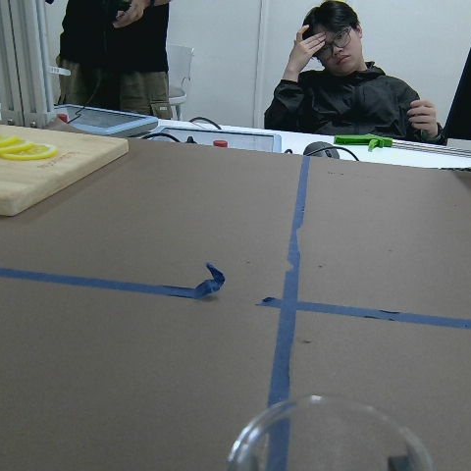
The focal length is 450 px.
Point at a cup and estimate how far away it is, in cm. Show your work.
Location: (310, 432)
Edge pixels: (240, 433), (412, 433)
Apparent size = 412 - 240 = 172 px
Physical size ≈ 7.8 cm
Distance from the camera = focal length * physical size / apparent size = 450 * 7.8 / 172 = 20.4 cm
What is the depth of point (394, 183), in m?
0.579
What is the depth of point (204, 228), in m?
0.400
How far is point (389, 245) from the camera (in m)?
0.400
